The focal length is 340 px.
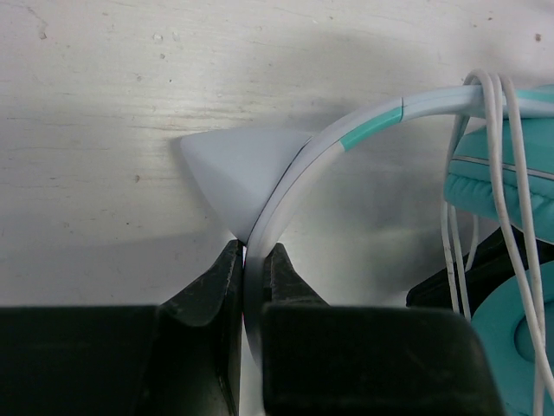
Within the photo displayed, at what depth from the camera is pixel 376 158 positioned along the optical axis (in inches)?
8.08

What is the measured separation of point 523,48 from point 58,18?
29.4cm

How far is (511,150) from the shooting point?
11.4 cm

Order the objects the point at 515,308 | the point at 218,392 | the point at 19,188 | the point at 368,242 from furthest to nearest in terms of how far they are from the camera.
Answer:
the point at 368,242 → the point at 515,308 → the point at 19,188 → the point at 218,392

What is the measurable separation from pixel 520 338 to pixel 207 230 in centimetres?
15.3

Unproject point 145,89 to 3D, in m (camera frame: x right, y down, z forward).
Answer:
(-0.054, -0.053, 0.147)

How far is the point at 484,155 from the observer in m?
0.123

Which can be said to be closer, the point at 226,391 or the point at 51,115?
the point at 226,391

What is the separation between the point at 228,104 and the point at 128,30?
5.1cm

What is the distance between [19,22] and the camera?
0.412ft

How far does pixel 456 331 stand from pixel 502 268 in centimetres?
18.3

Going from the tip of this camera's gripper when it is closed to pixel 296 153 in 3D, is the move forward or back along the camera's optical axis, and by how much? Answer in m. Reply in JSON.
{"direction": "back", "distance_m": 0.026}

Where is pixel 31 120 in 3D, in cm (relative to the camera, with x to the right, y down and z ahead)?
(-9.4, -3.5, 13.2)

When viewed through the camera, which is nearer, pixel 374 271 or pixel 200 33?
pixel 200 33

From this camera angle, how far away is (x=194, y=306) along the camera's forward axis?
79 millimetres

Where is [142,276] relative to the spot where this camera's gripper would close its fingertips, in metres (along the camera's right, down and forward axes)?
(-0.055, 0.014, 0.009)

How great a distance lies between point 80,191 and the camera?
0.143m

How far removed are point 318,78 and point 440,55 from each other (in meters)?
0.093

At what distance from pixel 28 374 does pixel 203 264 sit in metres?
0.140

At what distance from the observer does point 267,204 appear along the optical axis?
0.122 m

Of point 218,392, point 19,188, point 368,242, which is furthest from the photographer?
point 368,242

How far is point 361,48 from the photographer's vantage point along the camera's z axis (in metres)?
0.189

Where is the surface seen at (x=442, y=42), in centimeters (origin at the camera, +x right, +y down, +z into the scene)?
(10.9, -10.6, 21.3)

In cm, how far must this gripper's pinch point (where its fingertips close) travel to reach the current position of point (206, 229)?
3.3

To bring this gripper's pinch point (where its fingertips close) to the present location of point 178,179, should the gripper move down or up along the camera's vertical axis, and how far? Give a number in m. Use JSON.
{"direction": "up", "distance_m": 0.031}

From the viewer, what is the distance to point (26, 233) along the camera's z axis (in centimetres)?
13.7
